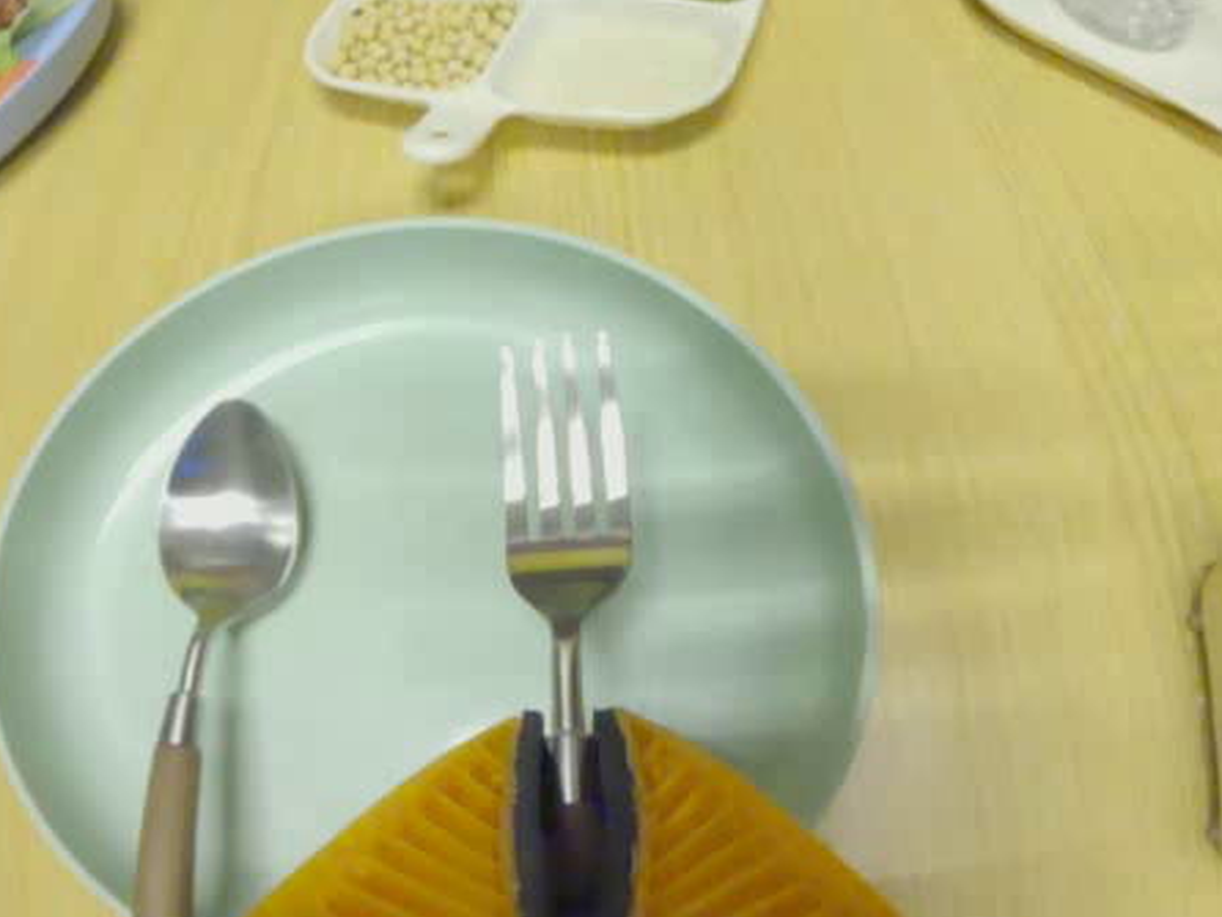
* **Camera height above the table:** 19.1 cm
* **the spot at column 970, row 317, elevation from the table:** 0.0 cm
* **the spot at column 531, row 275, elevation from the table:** 1.8 cm
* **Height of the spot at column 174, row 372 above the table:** 1.6 cm
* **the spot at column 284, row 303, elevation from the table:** 1.7 cm
